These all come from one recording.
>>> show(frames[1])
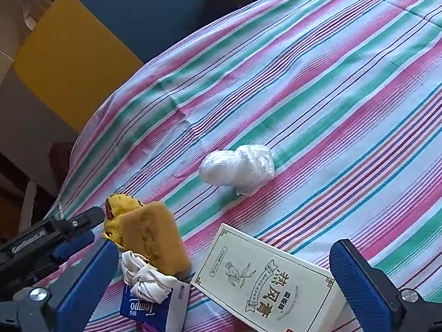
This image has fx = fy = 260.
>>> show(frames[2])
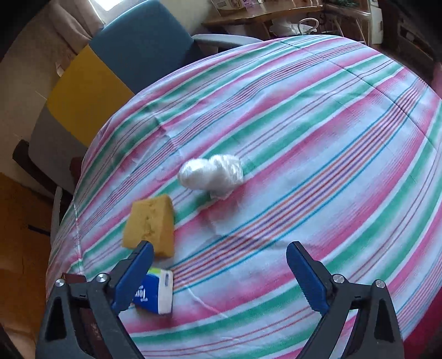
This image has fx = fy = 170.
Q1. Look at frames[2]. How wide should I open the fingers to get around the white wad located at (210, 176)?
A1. My estimate is 6.6 cm.

